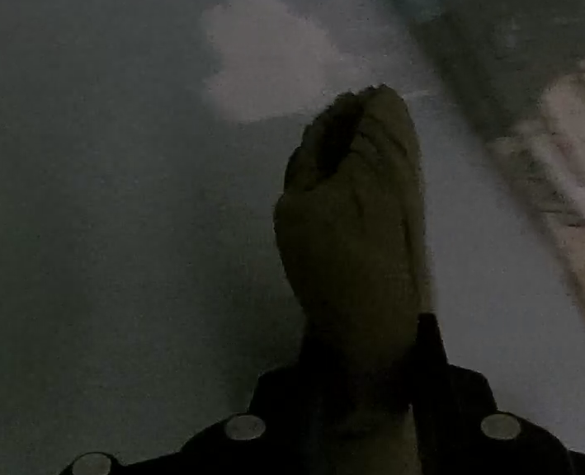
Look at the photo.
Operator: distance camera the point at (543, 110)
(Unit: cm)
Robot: 42.4 centimeters.
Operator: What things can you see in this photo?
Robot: A bunched brown cloth-like item and dark gripper jaws
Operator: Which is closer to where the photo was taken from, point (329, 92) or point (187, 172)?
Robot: Point (187, 172).
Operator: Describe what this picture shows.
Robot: In a dim, blurry view, a dark gripper holds a bunched-up brownish item that looks like folded cloth in front of a greyish surface.
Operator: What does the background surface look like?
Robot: Plain, dim and bluish grey, with a paler patch
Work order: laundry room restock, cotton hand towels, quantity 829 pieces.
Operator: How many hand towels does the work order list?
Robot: The work order lists 829 pieces.
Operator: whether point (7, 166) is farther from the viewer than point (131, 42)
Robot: No.
